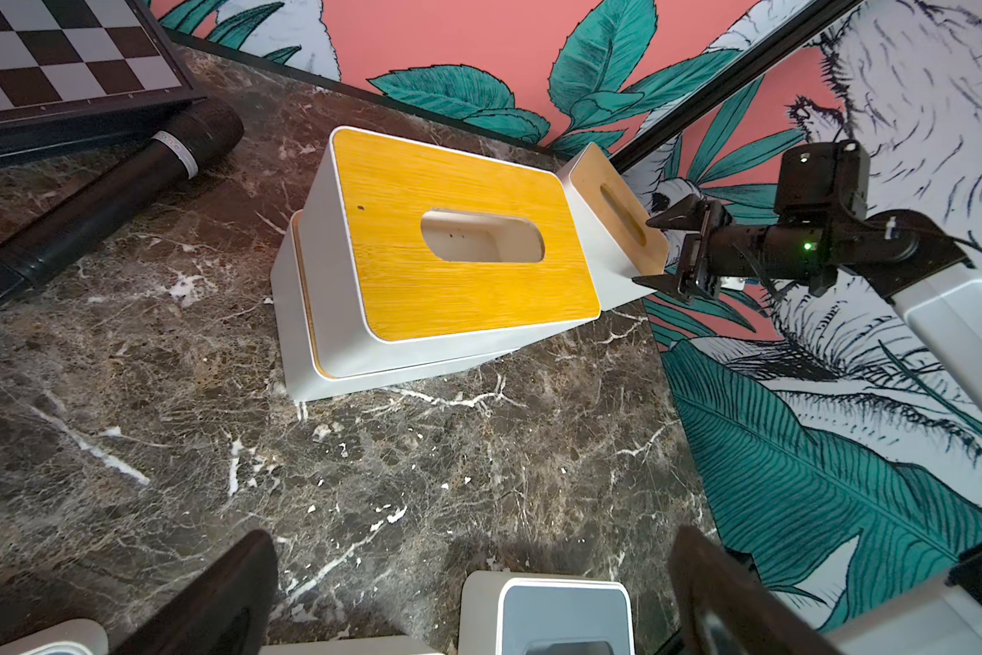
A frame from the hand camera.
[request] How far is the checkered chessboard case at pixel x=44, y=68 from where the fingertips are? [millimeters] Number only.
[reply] 432
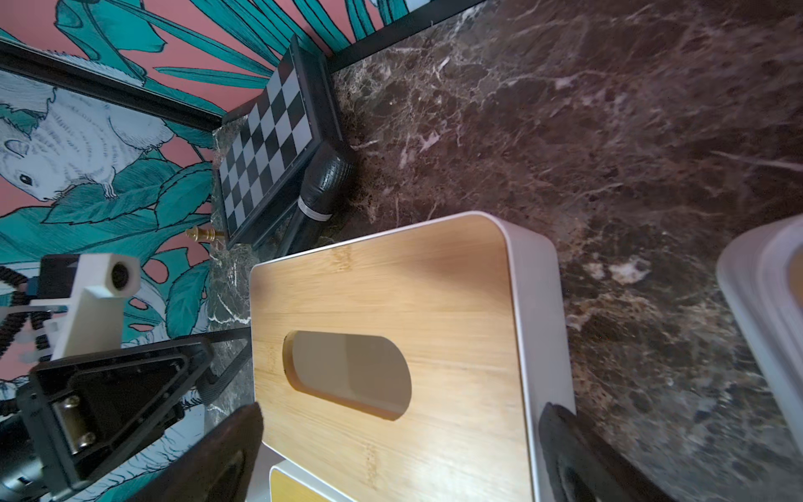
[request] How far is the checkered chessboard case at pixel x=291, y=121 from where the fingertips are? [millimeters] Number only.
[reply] 295
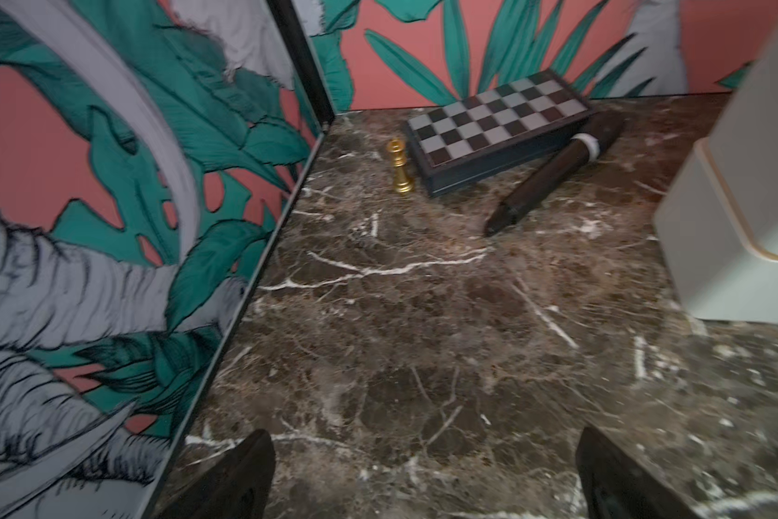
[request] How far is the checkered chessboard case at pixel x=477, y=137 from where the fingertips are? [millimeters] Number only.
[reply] 397
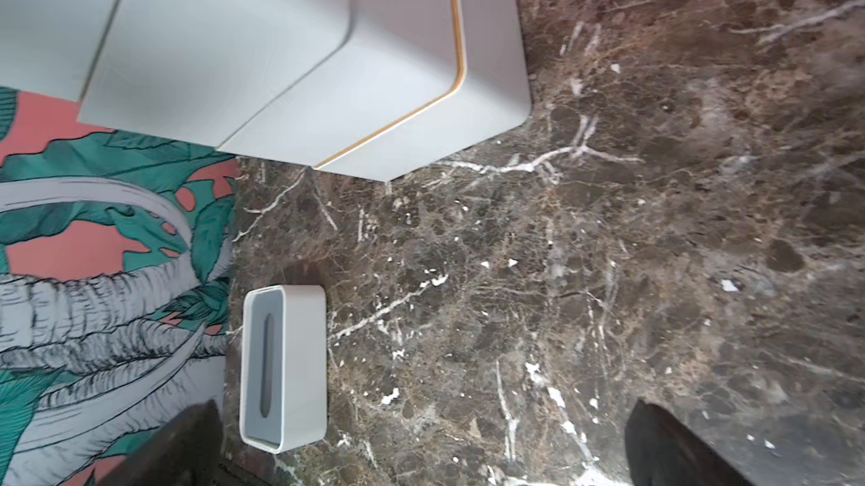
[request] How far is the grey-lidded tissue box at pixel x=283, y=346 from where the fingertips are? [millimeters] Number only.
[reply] 449
